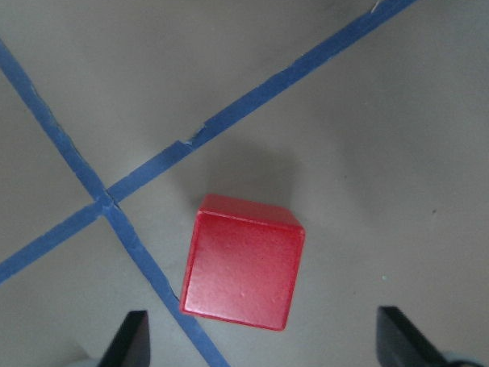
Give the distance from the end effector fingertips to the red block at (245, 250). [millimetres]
About 28 millimetres.
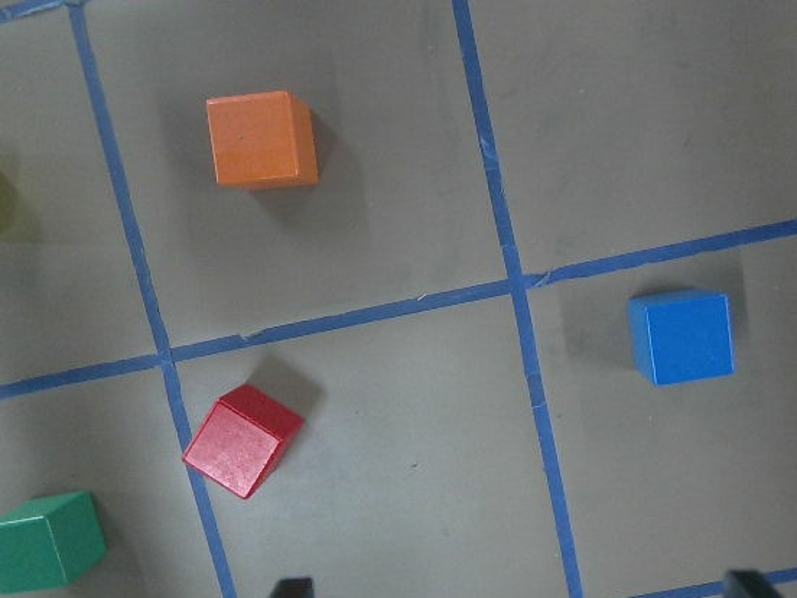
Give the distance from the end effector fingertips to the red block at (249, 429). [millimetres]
About 294 millimetres.
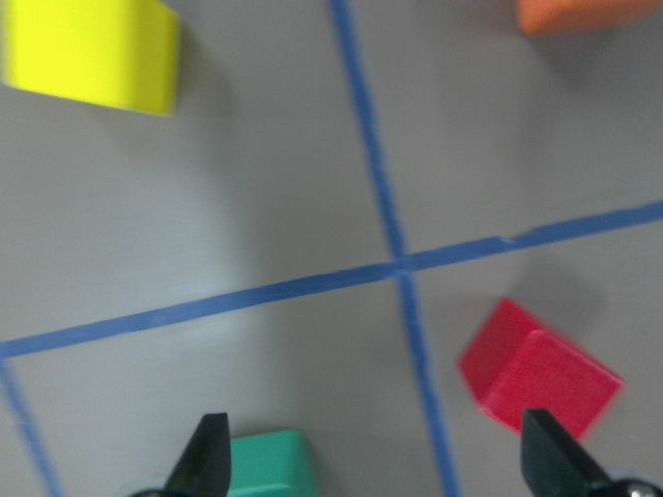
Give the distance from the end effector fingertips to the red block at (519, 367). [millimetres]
About 93 millimetres.
